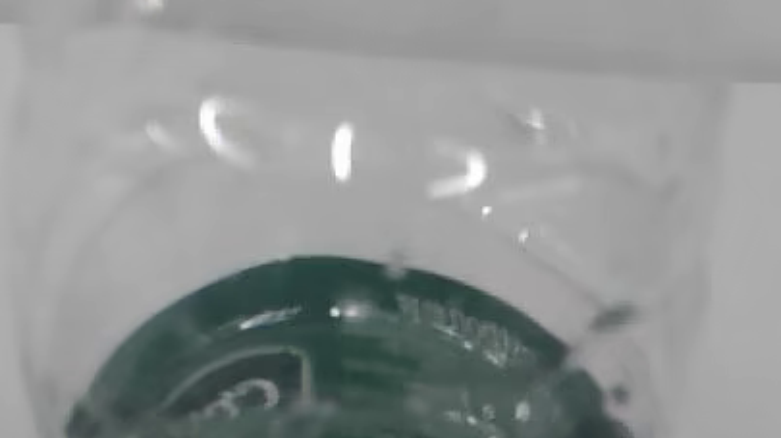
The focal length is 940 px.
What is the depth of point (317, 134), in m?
0.334
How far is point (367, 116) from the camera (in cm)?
34.3
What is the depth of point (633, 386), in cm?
22.6
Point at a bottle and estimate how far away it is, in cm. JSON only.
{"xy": [365, 155], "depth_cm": 32.5}
